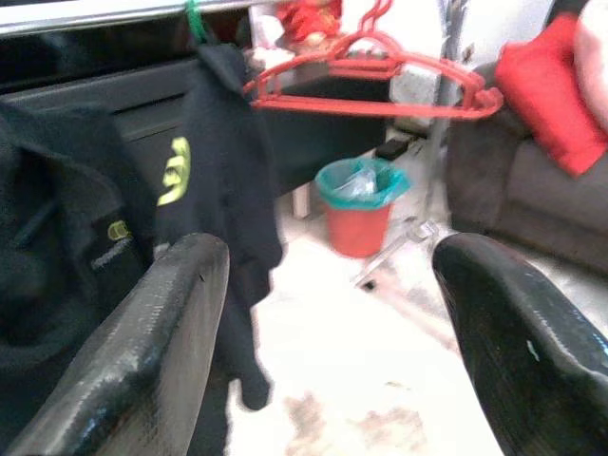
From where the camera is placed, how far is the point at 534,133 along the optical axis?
99.9 cm

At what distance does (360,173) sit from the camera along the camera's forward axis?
126.3cm

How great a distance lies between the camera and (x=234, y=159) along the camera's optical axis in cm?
43.4

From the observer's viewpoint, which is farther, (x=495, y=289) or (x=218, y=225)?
(x=218, y=225)

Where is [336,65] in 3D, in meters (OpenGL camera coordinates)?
(0.045, 0.243, -0.572)

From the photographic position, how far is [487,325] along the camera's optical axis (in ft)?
0.24

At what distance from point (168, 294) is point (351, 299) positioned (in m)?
1.09

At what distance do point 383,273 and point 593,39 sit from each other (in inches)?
30.92

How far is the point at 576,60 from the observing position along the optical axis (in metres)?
0.92

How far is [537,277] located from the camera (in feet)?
0.23

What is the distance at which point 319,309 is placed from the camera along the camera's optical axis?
1.11 metres

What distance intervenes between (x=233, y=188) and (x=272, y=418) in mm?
628

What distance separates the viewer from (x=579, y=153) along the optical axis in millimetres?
933

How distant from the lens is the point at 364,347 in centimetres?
99.3

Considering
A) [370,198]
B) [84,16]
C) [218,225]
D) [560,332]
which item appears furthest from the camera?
[370,198]

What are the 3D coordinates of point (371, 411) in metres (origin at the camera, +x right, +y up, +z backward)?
(0.147, -0.416, -0.856)

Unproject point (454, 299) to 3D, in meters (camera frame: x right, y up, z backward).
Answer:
(0.033, -0.016, -0.086)

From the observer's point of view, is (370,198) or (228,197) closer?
(228,197)

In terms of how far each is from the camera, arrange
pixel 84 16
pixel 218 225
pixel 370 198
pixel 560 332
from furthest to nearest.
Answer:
1. pixel 370 198
2. pixel 218 225
3. pixel 84 16
4. pixel 560 332

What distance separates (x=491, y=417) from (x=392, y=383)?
916 mm

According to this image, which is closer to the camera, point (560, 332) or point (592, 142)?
point (560, 332)

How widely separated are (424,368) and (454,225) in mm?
579

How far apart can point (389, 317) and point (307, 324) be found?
231 millimetres
